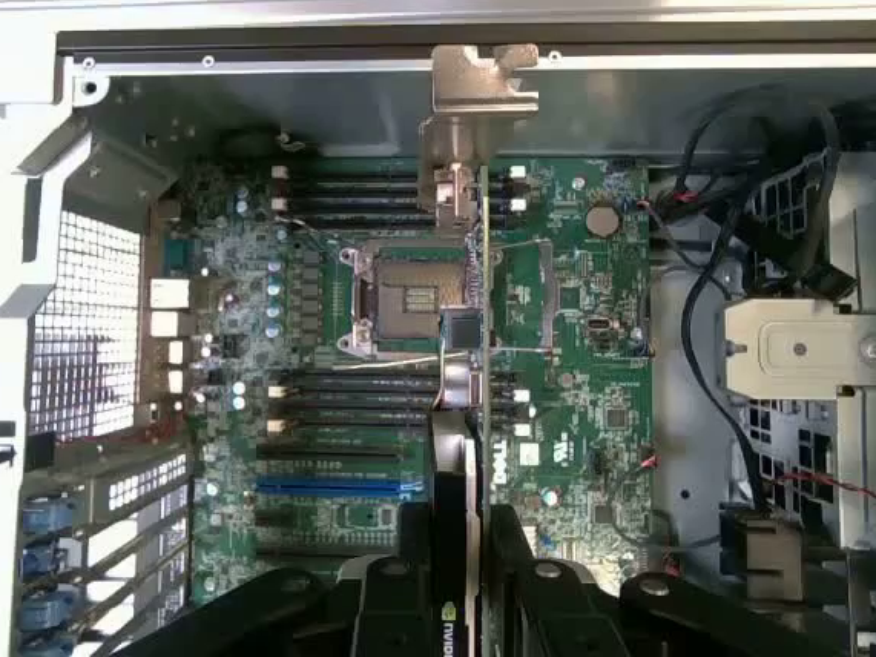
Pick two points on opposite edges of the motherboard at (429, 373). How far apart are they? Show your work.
Actual size ≈ 28.4 cm
Edge pixels: (188, 381), (650, 366)
Size in the image = √((650 − 188)² + (381 − 366)²) = 462 px
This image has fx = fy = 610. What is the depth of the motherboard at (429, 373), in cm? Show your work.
Distance = focal length × actual size / size in the image = 610 × 28.4 / 462 = 37.5 cm
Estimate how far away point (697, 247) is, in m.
0.376
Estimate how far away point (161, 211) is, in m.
0.368
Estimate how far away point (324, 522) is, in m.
0.372
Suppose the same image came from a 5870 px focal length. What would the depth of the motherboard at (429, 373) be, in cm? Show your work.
Distance = focal length × actual size / size in the image = 5870 × 28.4 / 462 = 360.8 cm
